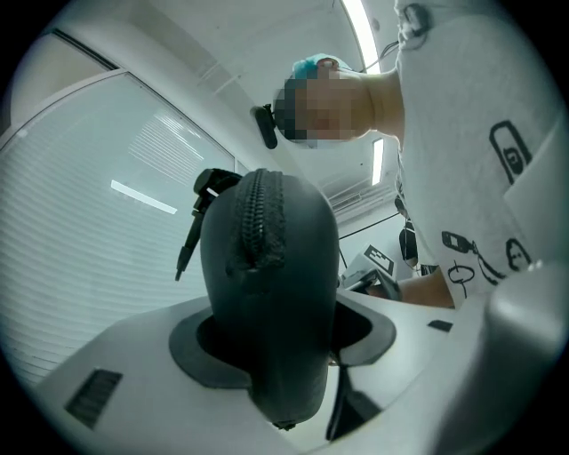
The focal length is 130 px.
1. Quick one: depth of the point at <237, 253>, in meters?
0.061 m
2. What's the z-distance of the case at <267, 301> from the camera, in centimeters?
5.8 cm
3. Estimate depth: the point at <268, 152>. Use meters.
2.014 m
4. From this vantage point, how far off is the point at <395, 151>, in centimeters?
209.2 cm
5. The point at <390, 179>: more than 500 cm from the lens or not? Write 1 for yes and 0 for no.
0
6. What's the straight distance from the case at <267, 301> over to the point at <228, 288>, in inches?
0.8 in
